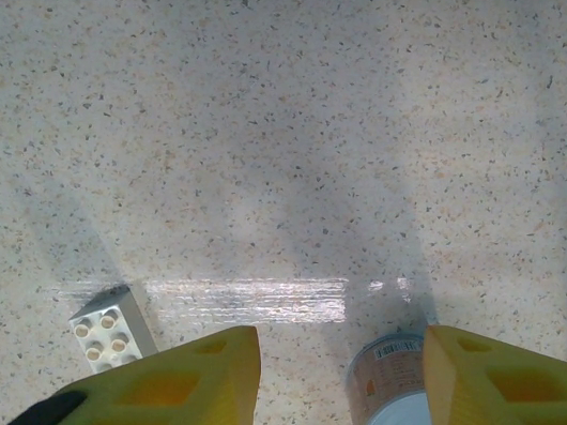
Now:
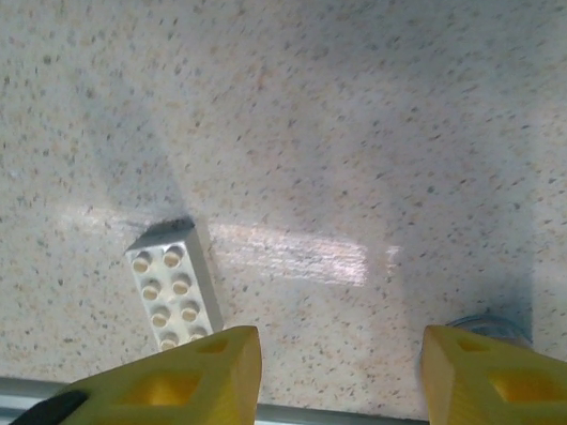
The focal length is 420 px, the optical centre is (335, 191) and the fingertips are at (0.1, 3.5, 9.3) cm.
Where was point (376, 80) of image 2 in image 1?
[261, 148]
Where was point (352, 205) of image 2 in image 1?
[261, 253]
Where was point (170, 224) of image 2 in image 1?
[109, 291]
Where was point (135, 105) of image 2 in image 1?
[66, 196]
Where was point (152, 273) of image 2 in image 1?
[92, 335]
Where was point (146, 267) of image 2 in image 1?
[86, 331]
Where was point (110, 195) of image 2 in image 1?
[54, 273]
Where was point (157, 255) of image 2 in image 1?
[96, 319]
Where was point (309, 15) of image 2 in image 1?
[197, 105]
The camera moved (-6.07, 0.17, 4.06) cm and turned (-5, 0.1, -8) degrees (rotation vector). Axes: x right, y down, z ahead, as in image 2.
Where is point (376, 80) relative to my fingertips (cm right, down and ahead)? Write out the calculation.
In image 1: (261, 148)
Lens distortion: small
Without the rotation = (261, 148) rotated by (5, -0.1, 8) degrees = (269, 100)
Parallax in x = 269 − 376 = -107 px
Pixels from centre = 269 − 335 = -66 px
Depth = (focal length × move right − pixels from centre × move ahead) ÷ parallax = (420 × (-6.07) − (-66) × 4.06) ÷ (-107) = (-2549.4 − (-267.96)) ÷ (-107) = -2281.44 ÷ (-107) = 21.3 cm
Right of the camera = (x − centre x) × depth ÷ focal length = (376 − 335) × 21.3 ÷ 420 = 2.1 cm
Down from the camera = (y − centre y) × depth ÷ focal length = (80 − 191) × 21.3 ÷ 420 = -5.6 cm
Offset = (right, down, depth) − fingertips = (2.1, -5.6, 21.3) − (0.1, 3.5, 9.3) = (2.0, -9.1, 12.0) cm
Is that point where the fingertips would close? no
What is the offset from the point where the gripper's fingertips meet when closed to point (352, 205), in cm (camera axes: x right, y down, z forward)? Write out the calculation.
In image 1: (261, 253)
Lens distortion: small
Without the rotation = (261, 253) rotated by (5, -0.1, 8) degrees = (256, 205)
Parallax in x = 256 − 352 = -96 px
Pixels from centre = 256 − 335 = -79 px
Depth = (focal length × move right − pixels from centre × move ahead) ÷ parallax = (420 × (-6.07) − (-79) × 4.06) ÷ (-96) = (-2549.4 − (-320.74)) ÷ (-96) = -2228.66 ÷ (-96) = 23.2 cm
Right of the camera = (x − centre x) × depth ÷ focal length = (352 − 335) × 23.2 ÷ 420 = 0.9 cm
Down from the camera = (y − centre y) × depth ÷ focal length = (205 − 191) × 23.2 ÷ 420 = 0.8 cm
Offset = (right, down, depth) − fingertips = (0.9, 0.8, 23.2) − (0.1, 3.5, 9.3) = (0.8, -2.7, 13.9) cm
Is that point where the fingertips would close? no
